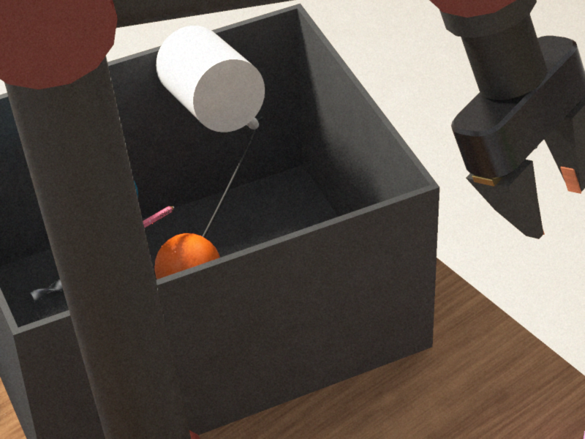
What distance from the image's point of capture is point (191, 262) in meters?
1.587

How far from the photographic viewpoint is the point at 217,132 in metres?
1.728

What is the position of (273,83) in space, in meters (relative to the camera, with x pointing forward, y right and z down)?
(1.716, -0.020, -0.142)

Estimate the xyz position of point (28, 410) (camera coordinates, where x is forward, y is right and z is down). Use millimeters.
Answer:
(1454, -234, 169)

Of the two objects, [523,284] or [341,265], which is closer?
[341,265]

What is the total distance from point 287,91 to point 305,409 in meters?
0.353

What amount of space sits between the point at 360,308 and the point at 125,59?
0.339m

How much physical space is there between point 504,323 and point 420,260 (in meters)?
0.165

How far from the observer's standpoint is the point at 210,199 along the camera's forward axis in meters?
1.781

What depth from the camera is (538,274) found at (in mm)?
2557

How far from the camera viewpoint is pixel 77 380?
143.4 centimetres

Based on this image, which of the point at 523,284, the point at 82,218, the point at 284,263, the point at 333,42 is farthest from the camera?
the point at 333,42

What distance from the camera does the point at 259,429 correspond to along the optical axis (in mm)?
1562

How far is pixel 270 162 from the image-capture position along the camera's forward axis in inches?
70.52

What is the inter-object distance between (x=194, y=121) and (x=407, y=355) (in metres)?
0.330

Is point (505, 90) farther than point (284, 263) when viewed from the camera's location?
No

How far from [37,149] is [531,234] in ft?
1.266

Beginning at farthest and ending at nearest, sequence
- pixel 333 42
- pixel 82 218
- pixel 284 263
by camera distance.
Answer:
pixel 333 42 → pixel 284 263 → pixel 82 218

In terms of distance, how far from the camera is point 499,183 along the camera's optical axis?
1171mm

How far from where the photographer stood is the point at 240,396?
154.7 centimetres

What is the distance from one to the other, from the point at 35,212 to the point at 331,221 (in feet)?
1.272

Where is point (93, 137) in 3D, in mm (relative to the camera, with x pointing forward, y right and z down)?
(1045, -127, -52)
